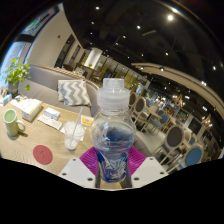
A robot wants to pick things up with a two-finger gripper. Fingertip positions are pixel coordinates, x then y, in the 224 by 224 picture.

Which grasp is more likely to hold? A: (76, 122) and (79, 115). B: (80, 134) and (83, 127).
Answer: A

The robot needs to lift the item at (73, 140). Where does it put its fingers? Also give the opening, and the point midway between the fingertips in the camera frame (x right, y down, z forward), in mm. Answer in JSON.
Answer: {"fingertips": [[74, 115], [88, 129]], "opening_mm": 89, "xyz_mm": [-121, 41, 315]}

